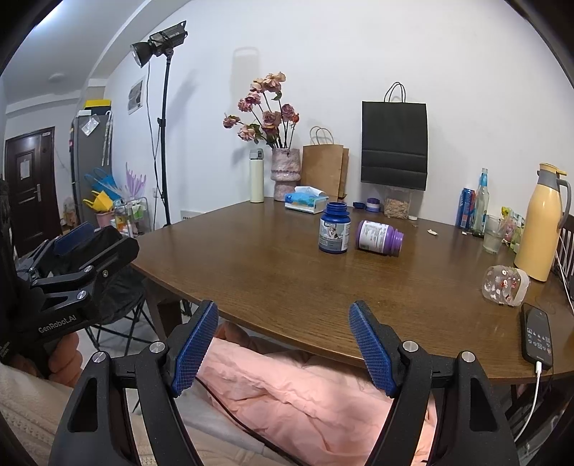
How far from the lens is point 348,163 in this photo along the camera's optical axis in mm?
886

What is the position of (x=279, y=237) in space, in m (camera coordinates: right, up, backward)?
(-0.011, 0.014, -0.542)

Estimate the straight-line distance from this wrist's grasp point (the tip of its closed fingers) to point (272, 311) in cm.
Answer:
15.8

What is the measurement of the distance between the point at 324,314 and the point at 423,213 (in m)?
0.784

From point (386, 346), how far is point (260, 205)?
85.9cm

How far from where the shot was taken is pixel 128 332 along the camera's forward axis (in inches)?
40.79

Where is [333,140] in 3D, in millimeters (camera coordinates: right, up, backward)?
(219, 452, -878)

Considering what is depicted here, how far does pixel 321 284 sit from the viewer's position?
1.117 feet

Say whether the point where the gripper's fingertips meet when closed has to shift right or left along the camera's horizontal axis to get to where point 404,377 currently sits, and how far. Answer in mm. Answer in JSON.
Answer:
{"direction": "right", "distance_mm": 42}

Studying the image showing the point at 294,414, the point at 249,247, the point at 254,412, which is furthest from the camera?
the point at 249,247

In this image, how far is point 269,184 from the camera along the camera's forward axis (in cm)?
108.2

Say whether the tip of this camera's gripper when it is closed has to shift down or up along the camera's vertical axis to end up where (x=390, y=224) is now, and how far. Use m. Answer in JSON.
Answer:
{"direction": "up", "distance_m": 0.099}

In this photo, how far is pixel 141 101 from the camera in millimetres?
1405

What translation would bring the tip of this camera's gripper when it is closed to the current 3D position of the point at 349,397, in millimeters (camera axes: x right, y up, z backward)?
(74, -140, -70)

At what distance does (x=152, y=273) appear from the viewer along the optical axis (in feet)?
1.166

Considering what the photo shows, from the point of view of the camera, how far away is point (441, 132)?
64.0cm

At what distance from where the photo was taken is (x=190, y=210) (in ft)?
4.795

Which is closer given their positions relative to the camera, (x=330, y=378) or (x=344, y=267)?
(x=330, y=378)

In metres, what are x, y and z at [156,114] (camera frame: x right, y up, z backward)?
(-1.046, 1.056, -1.358)

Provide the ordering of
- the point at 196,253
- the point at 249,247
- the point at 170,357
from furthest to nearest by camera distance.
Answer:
the point at 249,247
the point at 196,253
the point at 170,357

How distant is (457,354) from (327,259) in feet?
0.979

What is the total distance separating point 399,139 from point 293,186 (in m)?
0.501

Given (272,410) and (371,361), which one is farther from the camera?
(272,410)

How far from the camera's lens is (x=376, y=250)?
44.6cm

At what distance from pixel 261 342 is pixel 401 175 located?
27.40 inches

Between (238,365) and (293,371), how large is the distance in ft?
0.252

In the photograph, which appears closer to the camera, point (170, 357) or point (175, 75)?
point (170, 357)
